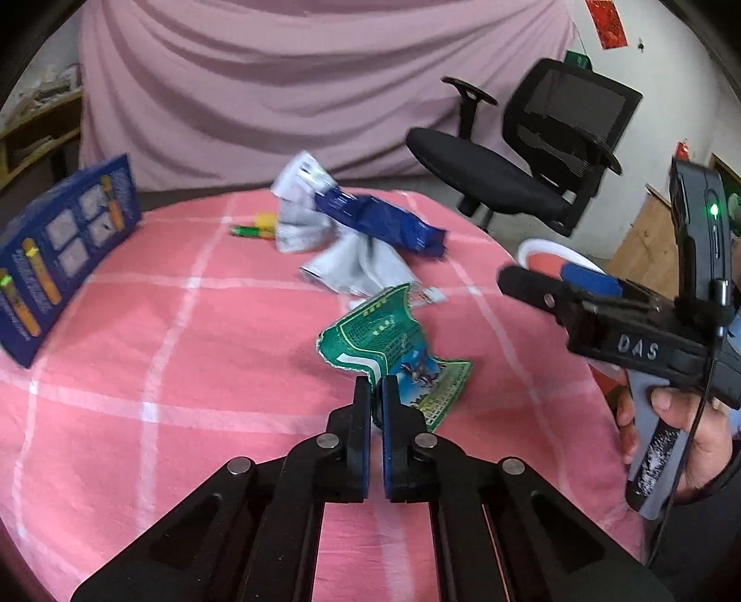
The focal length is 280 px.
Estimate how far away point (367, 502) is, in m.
0.100
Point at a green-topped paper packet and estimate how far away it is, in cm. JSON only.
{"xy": [379, 339], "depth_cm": 13.8}
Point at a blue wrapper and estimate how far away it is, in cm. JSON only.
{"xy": [366, 214], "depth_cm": 21.5}
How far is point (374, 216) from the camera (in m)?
0.217
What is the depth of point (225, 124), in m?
0.690
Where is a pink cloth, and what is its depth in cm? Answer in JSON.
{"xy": [181, 362], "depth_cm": 12.4}
